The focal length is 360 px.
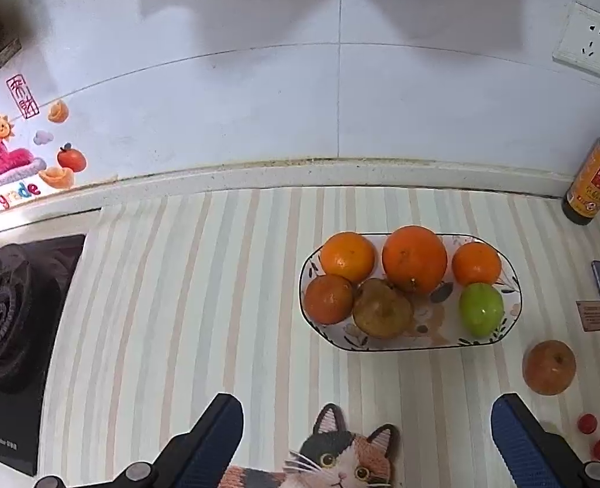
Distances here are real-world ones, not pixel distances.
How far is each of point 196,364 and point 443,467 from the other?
0.31 metres

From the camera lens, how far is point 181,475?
71 mm

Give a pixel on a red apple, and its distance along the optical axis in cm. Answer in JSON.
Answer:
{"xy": [549, 368], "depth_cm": 30.0}

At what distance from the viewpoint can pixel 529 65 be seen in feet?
1.13

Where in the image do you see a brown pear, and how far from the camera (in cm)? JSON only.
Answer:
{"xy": [381, 308], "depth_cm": 35.3}

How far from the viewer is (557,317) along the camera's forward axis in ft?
1.26

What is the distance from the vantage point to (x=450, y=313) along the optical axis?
0.40m

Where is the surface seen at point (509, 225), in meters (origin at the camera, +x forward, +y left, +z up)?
(0.478, -0.314, 0.037)

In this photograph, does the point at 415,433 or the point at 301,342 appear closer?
the point at 415,433

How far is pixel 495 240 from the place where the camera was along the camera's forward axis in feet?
1.52

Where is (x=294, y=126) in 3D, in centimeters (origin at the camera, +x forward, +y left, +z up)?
(47.7, 1.2, 16.1)

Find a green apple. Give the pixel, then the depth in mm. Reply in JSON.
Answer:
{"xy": [481, 308], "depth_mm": 351}

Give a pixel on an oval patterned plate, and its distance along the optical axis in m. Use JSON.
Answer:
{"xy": [509, 312], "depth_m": 0.376}

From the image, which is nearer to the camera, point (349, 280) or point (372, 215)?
point (349, 280)

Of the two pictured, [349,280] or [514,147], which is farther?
[514,147]

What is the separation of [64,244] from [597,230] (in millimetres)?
937

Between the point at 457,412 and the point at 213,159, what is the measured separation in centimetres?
48.0

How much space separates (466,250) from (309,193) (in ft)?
0.81

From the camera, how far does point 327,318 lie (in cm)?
37.4

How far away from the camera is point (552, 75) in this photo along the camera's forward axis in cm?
34.4

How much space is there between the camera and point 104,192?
1.846 feet
